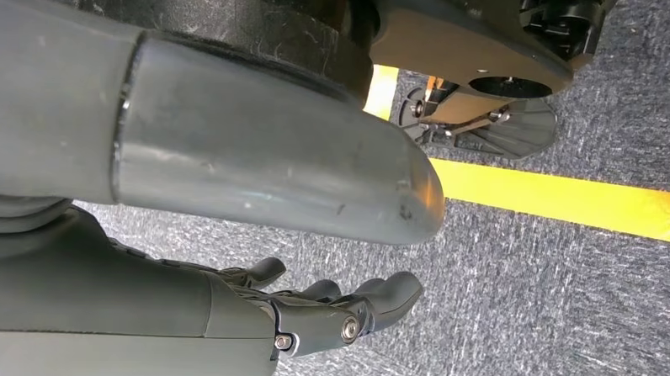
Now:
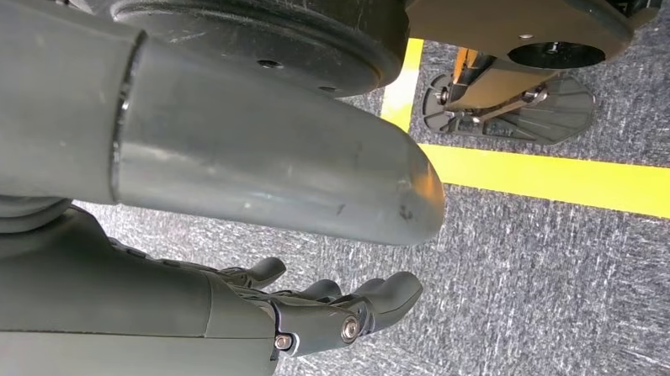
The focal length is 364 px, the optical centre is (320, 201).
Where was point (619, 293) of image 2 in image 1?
[575, 301]
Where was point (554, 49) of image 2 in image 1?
[510, 80]
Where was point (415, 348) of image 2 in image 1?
[386, 351]
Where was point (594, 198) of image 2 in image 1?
[554, 211]
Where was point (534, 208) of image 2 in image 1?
[501, 218]
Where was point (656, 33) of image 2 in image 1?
[612, 59]
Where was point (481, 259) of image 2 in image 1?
[451, 266]
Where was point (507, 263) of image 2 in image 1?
[474, 270]
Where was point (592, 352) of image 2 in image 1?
[550, 356]
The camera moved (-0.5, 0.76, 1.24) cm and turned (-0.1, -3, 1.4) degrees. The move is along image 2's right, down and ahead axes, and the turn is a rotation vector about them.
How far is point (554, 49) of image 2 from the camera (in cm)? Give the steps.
Same point in image 1: (510, 80)
Lens distortion: small
Corrected for the turn = (510, 80) rotated by (0.1, 3, -1.4) degrees = (532, 71)
Disparity in x = 532 - 554 = -22 px
Pixels from centre = 532 - 320 = 212 px
Depth = (focal length * move right - pixels from centre * move ahead) / disparity = (364 * (-0.5) - 212 * 1.24) / (-22) = (-182 - 262.88) / (-22) = -444.88 / (-22) = 20.2 cm
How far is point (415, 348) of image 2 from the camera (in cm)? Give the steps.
Same point in image 1: (386, 351)
Lens distortion: small
Corrected for the turn = (386, 351) rotated by (0.1, 3, -1.4) degrees = (410, 350)
Disparity in x = 410 - 415 = -5 px, too small to triangulate
Depth by eye ~ 56.8 cm
